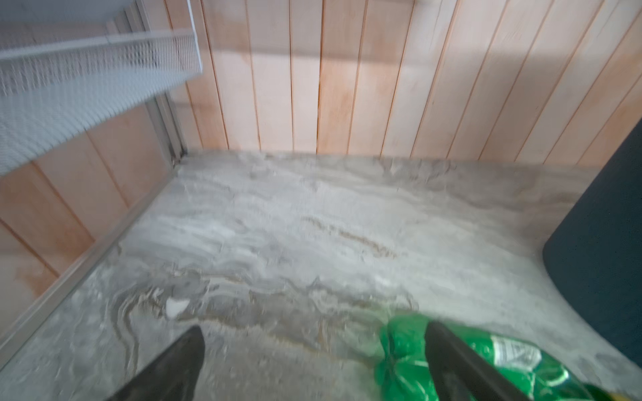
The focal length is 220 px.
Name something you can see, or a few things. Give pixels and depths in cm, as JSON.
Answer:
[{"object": "green bottle", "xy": [403, 347], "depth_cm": 14.5}]

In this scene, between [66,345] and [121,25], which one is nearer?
[66,345]

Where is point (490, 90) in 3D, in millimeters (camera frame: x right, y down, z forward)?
(322, -200, 411)

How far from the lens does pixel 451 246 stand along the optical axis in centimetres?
27.4

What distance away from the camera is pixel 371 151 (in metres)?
0.477

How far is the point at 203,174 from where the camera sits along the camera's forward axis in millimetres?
374

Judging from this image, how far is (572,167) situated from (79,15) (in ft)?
2.637

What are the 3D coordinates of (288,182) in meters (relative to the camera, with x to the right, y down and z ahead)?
(-0.042, -0.036, 0.364)

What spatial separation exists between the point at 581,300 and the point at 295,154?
40.9cm

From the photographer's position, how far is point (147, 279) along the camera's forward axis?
228 mm

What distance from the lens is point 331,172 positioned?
0.391 metres

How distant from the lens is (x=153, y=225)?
0.285 metres

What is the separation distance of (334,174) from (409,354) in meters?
0.283

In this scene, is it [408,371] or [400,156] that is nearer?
[408,371]

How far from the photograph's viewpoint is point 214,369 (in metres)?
0.173

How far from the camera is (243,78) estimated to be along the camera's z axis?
1.322ft

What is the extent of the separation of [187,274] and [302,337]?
5.26 inches

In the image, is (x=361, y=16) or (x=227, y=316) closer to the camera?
(x=227, y=316)
